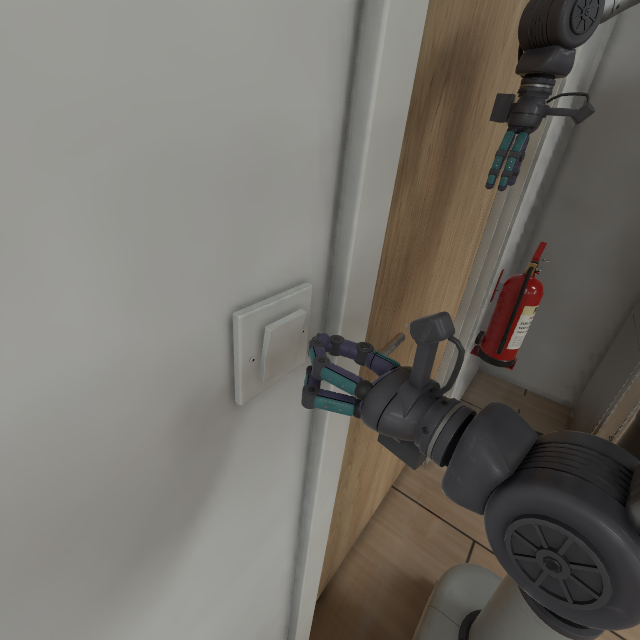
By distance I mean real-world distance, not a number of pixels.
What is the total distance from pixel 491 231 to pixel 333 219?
0.970m

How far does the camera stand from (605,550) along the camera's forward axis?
129 millimetres

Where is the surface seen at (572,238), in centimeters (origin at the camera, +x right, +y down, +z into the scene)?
(131.0, -42.3, 180.5)

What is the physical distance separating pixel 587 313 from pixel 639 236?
1.419 ft

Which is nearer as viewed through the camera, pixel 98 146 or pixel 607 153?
pixel 98 146

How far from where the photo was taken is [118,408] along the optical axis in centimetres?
20.3

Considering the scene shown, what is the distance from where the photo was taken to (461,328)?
4.201 feet

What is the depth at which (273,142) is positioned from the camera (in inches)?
8.82

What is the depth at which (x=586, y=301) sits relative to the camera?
1862 millimetres

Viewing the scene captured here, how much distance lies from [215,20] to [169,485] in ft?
0.962

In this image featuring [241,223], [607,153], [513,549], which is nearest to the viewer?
[513,549]

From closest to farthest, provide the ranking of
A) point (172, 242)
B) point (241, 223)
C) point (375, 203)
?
point (172, 242) < point (241, 223) < point (375, 203)

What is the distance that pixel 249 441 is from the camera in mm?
333

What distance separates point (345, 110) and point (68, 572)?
1.211 ft

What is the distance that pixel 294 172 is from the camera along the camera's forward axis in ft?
0.818

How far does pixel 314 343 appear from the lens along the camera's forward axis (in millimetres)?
247

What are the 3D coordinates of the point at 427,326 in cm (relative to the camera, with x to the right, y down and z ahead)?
(5.5, 0.3, 17.9)

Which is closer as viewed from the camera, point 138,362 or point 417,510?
point 138,362

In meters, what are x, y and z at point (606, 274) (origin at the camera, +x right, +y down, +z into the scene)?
(1.459, -0.232, 1.772)

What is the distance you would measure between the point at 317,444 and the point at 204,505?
165 millimetres

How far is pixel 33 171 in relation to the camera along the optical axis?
13.4 centimetres
